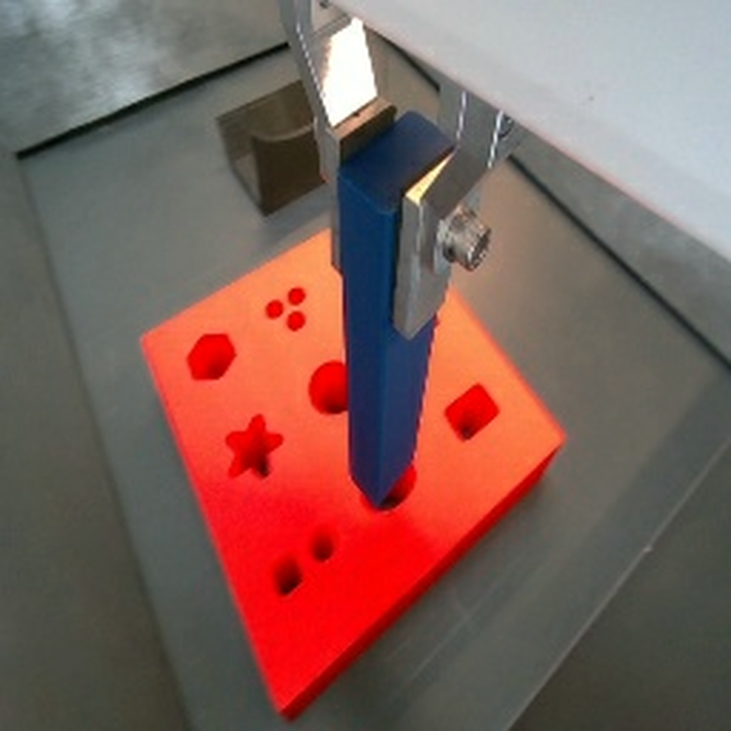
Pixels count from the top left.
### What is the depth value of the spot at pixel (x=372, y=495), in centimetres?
22.7

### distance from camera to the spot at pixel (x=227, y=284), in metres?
0.441

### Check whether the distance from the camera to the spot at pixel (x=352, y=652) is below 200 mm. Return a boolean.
false

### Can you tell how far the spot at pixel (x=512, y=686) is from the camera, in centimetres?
28.9

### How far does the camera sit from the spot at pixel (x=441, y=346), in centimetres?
34.7

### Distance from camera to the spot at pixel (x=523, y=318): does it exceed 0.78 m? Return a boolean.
false

